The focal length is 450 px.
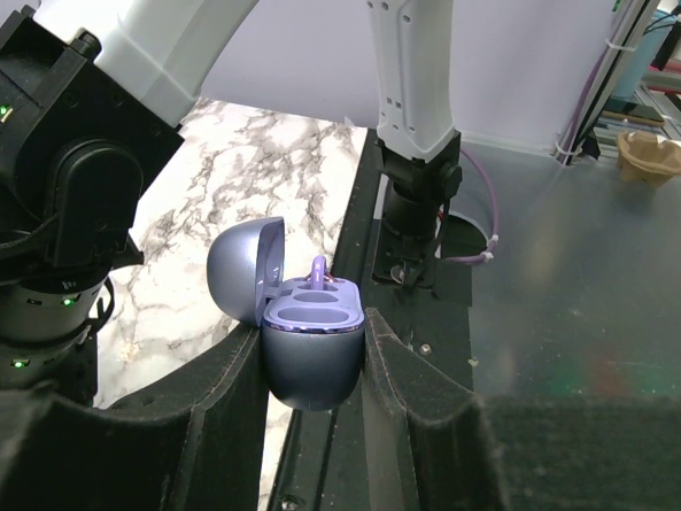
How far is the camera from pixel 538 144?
0.76 metres

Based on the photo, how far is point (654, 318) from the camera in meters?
0.51

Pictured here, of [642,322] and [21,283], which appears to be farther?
[642,322]

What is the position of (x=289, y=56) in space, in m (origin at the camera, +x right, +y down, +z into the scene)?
(-0.083, -0.328, 0.742)

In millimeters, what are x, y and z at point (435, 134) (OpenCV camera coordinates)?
(90, -113, 425)

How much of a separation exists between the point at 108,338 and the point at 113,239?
25.3 centimetres

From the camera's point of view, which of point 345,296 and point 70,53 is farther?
point 70,53

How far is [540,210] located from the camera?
641 mm

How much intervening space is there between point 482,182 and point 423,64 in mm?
355

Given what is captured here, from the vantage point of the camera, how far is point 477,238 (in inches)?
22.94

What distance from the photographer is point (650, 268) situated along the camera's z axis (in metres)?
0.58

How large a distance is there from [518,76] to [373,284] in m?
0.44

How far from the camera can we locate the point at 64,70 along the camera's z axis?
0.17 metres

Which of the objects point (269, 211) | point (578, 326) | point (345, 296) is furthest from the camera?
point (269, 211)

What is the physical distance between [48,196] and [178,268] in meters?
0.31

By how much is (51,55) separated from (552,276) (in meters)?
0.54

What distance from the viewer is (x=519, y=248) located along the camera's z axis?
1.885 feet

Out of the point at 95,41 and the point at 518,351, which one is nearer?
the point at 95,41

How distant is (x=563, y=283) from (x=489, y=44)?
14.90 inches

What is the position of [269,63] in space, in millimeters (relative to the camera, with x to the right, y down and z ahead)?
(-120, -322, 755)

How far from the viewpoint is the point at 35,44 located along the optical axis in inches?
7.24

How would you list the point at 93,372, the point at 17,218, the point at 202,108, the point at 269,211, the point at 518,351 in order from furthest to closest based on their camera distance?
the point at 202,108 → the point at 269,211 → the point at 518,351 → the point at 93,372 → the point at 17,218

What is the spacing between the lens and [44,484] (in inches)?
1.18
